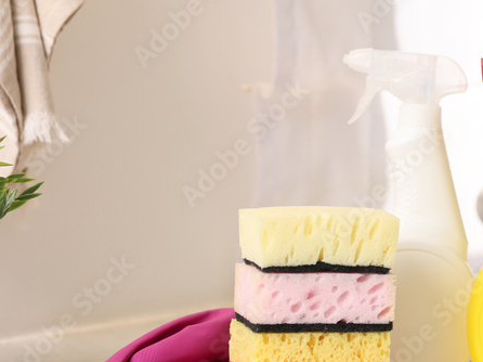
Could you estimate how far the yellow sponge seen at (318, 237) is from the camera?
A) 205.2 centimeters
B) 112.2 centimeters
B)
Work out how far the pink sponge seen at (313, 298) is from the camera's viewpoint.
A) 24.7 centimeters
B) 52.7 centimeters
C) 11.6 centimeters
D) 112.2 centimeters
D)
